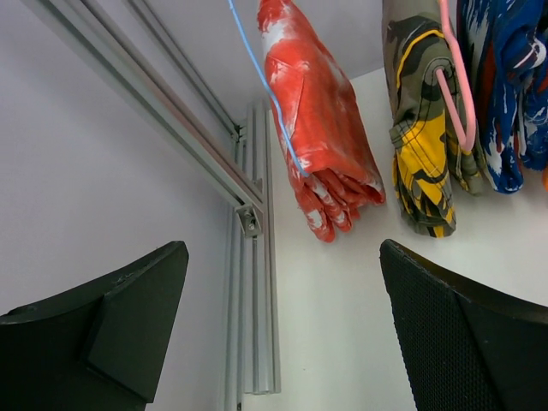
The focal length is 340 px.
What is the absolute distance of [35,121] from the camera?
0.364m

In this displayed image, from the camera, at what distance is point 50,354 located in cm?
6.5

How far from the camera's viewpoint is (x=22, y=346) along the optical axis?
0.058 metres

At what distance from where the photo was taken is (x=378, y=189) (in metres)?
0.459

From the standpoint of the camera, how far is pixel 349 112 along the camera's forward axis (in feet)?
1.605

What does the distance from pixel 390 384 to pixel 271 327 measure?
0.584ft

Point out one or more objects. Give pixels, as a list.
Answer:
- thin blue hanger [279,112]

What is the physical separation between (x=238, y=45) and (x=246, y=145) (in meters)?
0.211

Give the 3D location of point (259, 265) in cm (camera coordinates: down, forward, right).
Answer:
(9.9, 55.6, -3.2)

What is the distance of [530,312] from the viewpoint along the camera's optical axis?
72 mm

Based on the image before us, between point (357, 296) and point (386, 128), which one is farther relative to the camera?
point (386, 128)

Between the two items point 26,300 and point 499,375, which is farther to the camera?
point 26,300

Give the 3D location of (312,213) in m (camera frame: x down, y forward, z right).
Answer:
(0.009, 0.407, 0.042)

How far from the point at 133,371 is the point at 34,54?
0.432 metres

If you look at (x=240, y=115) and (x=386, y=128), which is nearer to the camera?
(x=386, y=128)

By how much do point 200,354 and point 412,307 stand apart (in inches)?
18.50

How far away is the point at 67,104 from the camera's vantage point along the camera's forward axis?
16.04 inches

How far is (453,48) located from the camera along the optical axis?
25.5 cm
